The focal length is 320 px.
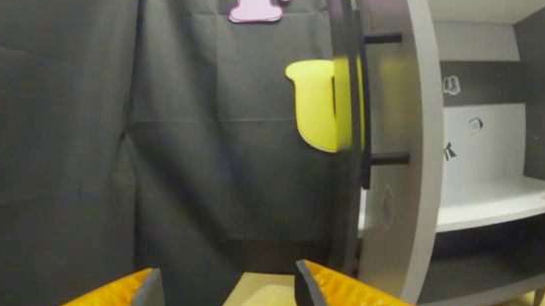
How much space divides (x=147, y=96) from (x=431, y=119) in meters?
0.944

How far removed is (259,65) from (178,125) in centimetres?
33.5

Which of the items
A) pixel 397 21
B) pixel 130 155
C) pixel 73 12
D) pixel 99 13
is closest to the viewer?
pixel 397 21

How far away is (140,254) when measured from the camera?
38.41 inches

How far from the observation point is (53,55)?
63.0 cm

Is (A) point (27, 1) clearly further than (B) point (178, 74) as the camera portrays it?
No

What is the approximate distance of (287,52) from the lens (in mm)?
945

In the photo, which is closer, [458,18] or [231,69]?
[458,18]

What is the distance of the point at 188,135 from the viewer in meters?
0.954

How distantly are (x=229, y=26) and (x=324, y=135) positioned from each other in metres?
0.513

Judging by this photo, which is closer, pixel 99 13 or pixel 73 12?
pixel 73 12

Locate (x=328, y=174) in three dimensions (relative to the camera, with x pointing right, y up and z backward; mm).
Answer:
(167, -74, -931)

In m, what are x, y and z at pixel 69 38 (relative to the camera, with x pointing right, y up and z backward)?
(-0.552, 0.346, -0.679)

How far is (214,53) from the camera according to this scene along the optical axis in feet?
3.137

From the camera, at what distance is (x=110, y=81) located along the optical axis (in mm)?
859

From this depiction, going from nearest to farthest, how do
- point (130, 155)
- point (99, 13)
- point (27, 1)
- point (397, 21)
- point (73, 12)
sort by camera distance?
point (397, 21) < point (27, 1) < point (73, 12) < point (99, 13) < point (130, 155)

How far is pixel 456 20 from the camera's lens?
2.092 feet

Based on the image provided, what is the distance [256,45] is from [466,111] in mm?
667

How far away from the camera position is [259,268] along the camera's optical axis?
3.208 feet

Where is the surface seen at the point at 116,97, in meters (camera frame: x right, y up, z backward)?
(-0.489, 0.191, -0.893)

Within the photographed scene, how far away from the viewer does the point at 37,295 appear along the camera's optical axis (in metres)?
0.539

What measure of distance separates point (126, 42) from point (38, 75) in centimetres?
41.6

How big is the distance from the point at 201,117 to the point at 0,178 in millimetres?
617
